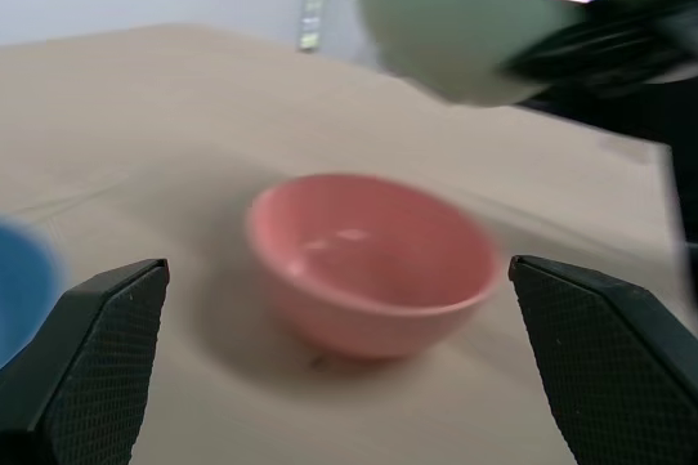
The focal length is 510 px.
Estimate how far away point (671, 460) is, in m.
0.06
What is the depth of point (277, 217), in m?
0.30
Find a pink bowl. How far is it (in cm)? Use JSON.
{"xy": [375, 267], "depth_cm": 31.3}
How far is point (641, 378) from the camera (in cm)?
6.5
